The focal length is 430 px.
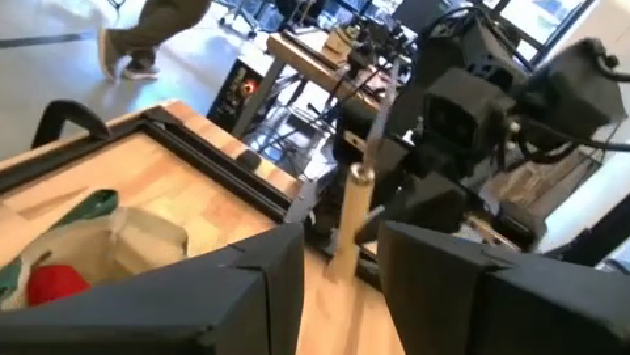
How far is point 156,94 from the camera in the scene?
2648mm

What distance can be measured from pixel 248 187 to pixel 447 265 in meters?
0.71

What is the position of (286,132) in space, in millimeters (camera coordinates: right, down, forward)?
(-191, -293, 2779)

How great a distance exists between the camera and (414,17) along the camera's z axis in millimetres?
3222

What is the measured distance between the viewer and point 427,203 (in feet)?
0.97

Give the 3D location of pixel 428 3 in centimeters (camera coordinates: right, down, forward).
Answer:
(86.8, -133.1, 322.6)

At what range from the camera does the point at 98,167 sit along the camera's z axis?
615 millimetres

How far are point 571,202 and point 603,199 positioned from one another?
413mm

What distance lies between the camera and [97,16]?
308.1 centimetres

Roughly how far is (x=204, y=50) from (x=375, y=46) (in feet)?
7.41

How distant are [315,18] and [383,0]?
735 millimetres

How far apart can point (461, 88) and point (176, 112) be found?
2.250 feet

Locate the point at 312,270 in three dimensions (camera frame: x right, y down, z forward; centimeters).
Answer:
(-0.5, 15.4, 70.8)

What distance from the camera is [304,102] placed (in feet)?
10.50

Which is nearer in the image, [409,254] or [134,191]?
[409,254]

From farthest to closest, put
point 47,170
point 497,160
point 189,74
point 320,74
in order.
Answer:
point 189,74 > point 320,74 > point 47,170 > point 497,160

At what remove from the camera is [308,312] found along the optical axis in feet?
2.04

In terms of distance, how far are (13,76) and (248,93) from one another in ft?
4.01

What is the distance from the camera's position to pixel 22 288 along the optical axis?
309 millimetres

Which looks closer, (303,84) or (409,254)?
(409,254)

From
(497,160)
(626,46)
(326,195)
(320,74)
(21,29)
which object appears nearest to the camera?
(497,160)

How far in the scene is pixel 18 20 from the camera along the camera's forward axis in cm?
241.5

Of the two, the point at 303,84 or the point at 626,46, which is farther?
the point at 626,46
